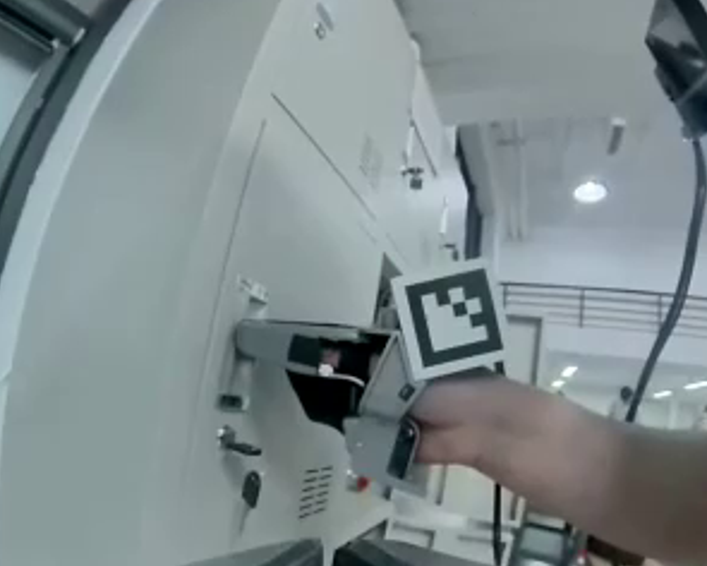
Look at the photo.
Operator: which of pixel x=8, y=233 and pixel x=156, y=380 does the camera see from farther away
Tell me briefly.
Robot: In this photo, of pixel x=8, y=233 and pixel x=156, y=380, the more distant one is pixel x=8, y=233.
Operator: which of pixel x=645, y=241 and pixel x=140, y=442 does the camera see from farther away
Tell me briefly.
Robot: In this photo, of pixel x=645, y=241 and pixel x=140, y=442, the more distant one is pixel x=645, y=241.
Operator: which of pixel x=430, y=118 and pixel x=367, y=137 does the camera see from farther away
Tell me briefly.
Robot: In this photo, of pixel x=430, y=118 and pixel x=367, y=137, the more distant one is pixel x=430, y=118.
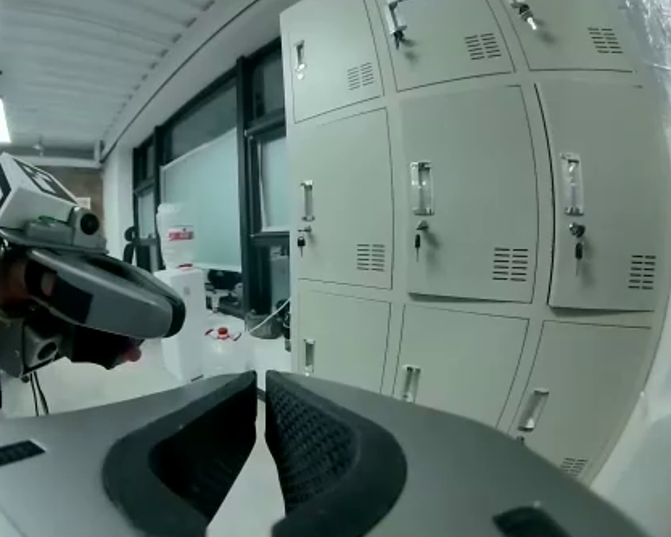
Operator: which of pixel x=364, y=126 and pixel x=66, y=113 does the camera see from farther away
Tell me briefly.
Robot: In this photo, of pixel x=364, y=126 and pixel x=66, y=113, the more distant one is pixel x=66, y=113.
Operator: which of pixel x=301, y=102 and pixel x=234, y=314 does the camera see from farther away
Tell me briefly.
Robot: In this photo, of pixel x=301, y=102 and pixel x=234, y=314, the more distant one is pixel x=234, y=314.
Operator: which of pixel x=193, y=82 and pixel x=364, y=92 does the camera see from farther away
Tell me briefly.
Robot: In this photo, of pixel x=193, y=82 and pixel x=364, y=92, the more distant one is pixel x=193, y=82.
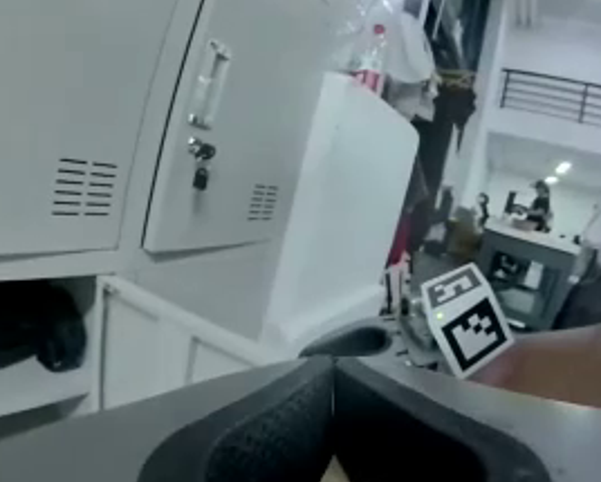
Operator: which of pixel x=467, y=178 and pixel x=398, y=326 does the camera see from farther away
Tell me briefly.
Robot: In this photo, of pixel x=467, y=178 and pixel x=398, y=326, the more distant one is pixel x=467, y=178.
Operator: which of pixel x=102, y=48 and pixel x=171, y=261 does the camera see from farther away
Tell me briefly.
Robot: In this photo, of pixel x=102, y=48 and pixel x=171, y=261, the more distant one is pixel x=171, y=261.
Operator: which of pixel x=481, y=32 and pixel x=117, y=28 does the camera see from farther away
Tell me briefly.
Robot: In this photo, of pixel x=481, y=32 and pixel x=117, y=28, the more distant one is pixel x=481, y=32.
